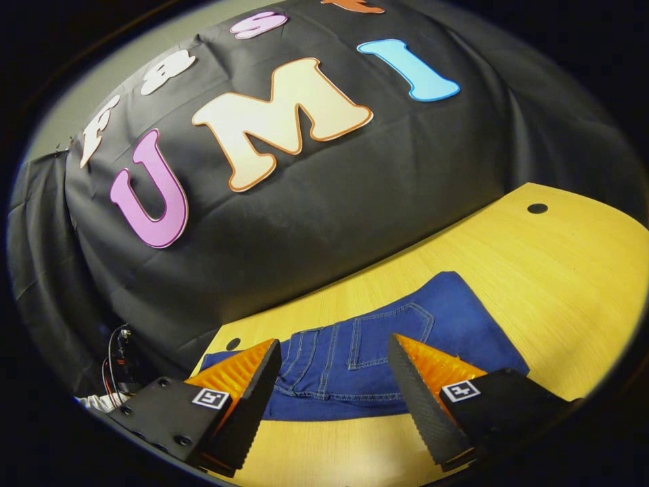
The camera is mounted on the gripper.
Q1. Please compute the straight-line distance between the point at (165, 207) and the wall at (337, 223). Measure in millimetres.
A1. Roughly 441 mm

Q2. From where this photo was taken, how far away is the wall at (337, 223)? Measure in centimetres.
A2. Roughly 48.8 cm

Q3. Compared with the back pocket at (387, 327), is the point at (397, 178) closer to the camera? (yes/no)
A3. No

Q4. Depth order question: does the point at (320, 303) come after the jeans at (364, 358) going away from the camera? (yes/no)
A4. Yes

